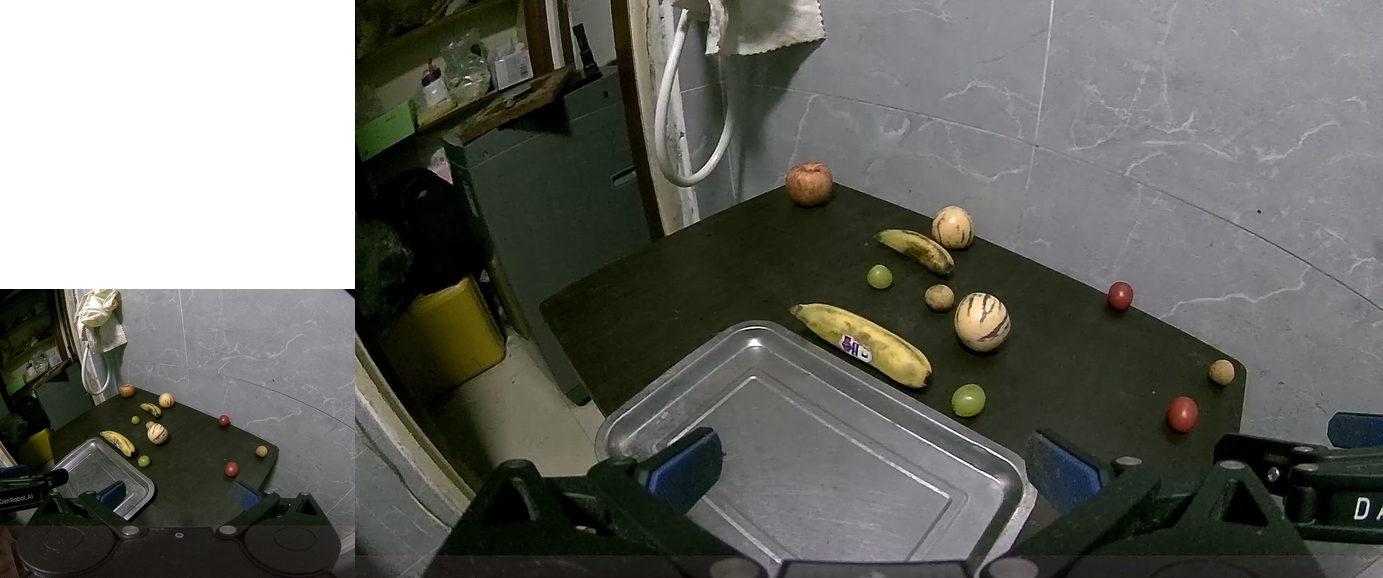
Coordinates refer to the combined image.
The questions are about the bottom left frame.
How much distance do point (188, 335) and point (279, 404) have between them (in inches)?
12.17

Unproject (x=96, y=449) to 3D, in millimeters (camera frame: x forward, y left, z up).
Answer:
(462, 251, -19)

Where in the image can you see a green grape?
(143, 461)

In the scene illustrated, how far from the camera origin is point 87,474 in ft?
1.286

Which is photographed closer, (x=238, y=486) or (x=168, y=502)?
(x=238, y=486)

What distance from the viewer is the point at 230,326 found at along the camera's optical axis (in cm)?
30.8

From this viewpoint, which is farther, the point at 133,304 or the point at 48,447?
the point at 48,447

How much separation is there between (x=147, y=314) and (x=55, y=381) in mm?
949

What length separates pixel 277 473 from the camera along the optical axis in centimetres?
44.8

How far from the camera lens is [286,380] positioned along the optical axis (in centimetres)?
29.5

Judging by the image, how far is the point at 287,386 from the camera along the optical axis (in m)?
0.299

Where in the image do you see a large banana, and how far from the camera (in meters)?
(118,443), 0.430 meters

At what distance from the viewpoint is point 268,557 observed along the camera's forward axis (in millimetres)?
37

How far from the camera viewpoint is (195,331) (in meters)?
0.380

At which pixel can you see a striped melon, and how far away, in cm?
(157,433), 41.7 cm

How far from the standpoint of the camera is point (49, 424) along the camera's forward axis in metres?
1.423

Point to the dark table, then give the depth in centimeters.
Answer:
[195,458], 40.2 centimeters

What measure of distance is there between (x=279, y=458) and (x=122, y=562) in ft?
1.598

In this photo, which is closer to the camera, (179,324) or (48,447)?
(179,324)

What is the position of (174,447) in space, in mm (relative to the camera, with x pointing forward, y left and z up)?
(436, 12, -12)

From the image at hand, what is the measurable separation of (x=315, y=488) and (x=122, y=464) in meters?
0.555

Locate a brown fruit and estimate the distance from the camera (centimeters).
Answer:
(261, 450), 36.2 centimeters

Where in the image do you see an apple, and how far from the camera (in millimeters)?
(127, 390), 656 millimeters
